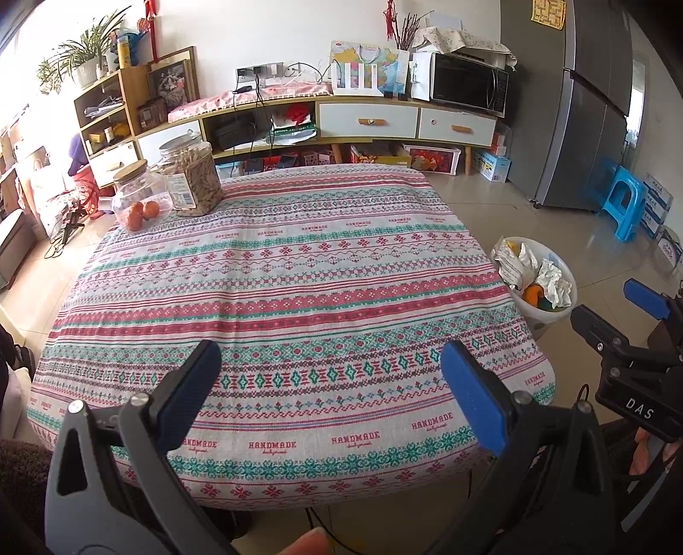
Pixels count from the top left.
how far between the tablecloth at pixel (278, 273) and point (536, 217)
135.0 cm
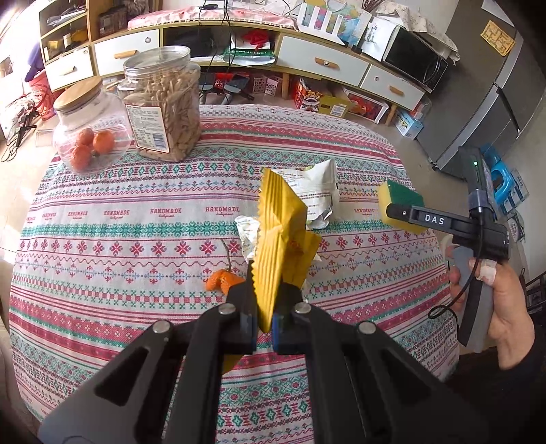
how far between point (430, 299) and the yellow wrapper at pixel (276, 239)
33.1 cm
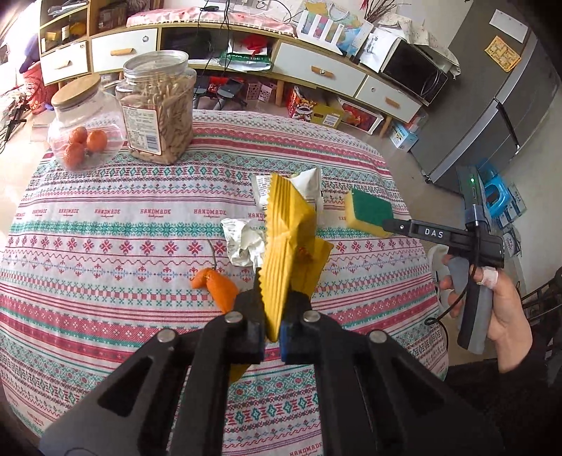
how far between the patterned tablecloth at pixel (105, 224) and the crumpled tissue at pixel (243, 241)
18.1 cm
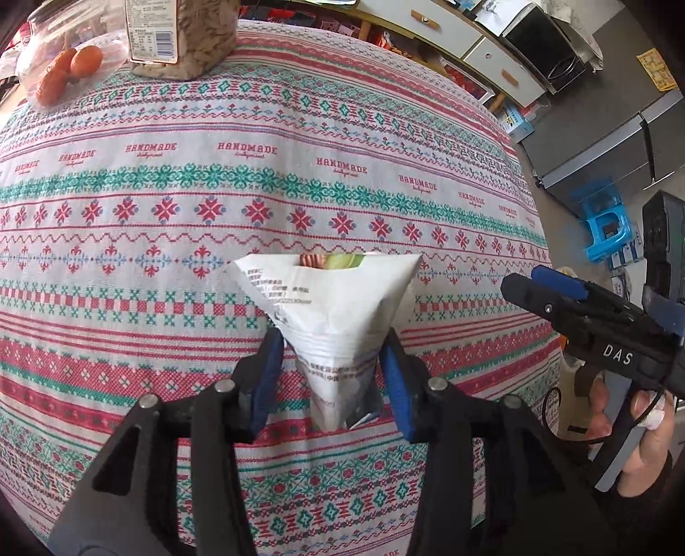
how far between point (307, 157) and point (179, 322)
13.6 cm
